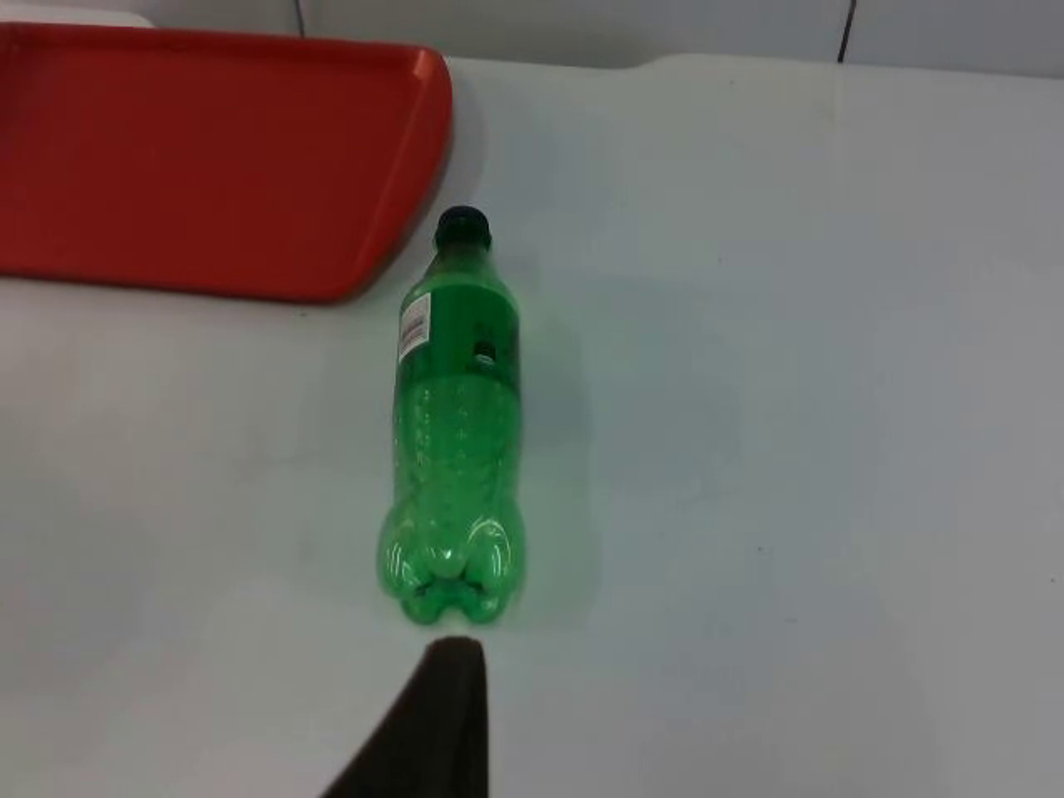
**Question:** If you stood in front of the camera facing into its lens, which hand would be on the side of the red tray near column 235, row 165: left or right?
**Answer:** right

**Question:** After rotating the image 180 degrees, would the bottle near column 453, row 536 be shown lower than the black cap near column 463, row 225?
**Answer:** no

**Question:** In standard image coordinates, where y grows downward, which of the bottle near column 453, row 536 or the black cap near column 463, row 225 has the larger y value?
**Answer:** the bottle

